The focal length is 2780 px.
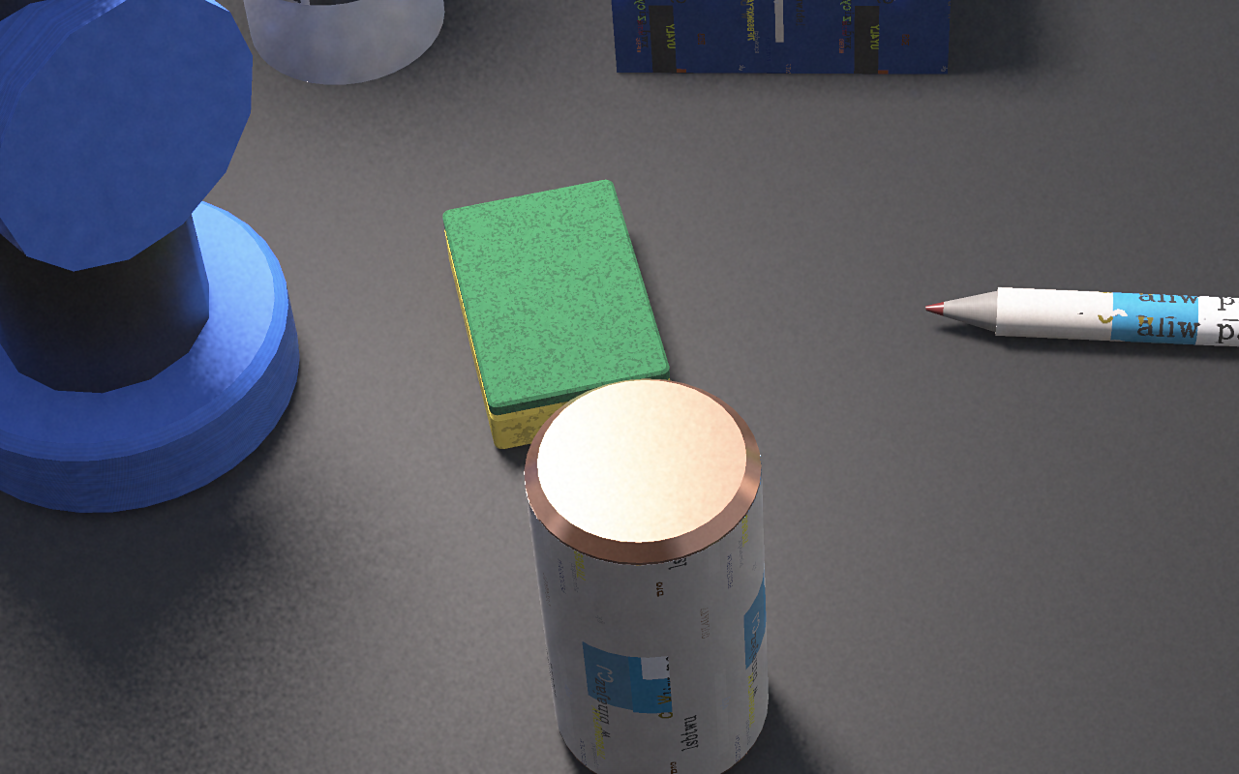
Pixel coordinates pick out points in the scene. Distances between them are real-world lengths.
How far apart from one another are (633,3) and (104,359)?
0.25m

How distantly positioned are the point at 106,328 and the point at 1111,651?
13.19 inches

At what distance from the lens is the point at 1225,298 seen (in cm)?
94.0

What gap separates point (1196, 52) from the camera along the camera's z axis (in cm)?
104.2

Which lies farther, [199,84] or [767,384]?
[767,384]

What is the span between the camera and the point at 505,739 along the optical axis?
2.816ft

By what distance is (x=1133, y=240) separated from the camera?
38.61 inches

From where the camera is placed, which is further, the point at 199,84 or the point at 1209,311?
the point at 1209,311

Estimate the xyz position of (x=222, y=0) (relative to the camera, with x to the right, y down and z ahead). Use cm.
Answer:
(-15.6, -15.2, 109.3)

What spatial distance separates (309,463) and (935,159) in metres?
0.26

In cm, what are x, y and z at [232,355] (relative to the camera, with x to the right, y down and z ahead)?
(-12.8, -1.0, 92.2)

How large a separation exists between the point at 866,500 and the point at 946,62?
0.21m

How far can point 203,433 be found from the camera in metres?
0.91

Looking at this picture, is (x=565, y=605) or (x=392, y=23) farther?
(x=392, y=23)

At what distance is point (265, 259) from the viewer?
3.117 ft

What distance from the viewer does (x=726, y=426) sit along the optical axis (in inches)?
30.57

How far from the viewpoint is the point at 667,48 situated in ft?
3.41
